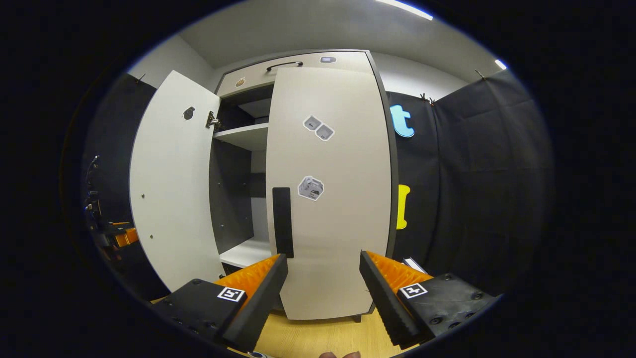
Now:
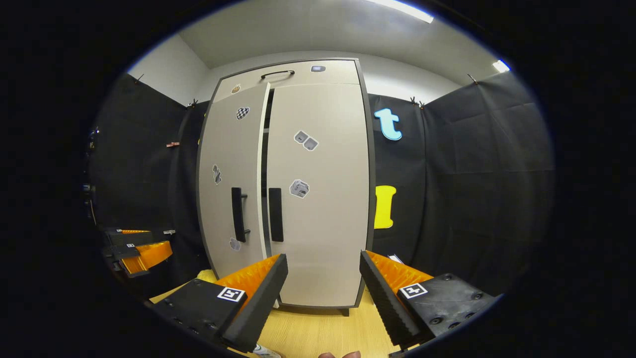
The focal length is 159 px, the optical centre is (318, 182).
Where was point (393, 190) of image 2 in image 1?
[407, 189]
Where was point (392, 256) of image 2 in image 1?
[408, 259]
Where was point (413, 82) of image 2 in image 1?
[421, 79]
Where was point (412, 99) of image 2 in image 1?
[422, 96]
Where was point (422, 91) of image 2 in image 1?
[431, 88]
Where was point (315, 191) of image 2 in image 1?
[329, 191]
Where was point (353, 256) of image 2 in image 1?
hidden
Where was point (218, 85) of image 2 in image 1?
[222, 79]
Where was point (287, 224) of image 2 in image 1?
[297, 227]
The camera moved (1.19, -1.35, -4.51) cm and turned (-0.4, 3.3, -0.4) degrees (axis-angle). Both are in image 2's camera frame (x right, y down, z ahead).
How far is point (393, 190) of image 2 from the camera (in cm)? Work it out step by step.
In image 1: (407, 189)
Lens distortion: too large to triangulate
Depth ≈ 99.7 cm
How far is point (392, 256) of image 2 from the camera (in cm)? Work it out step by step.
In image 1: (408, 259)
Lens distortion: too large to triangulate
Depth ≈ 60.6 cm
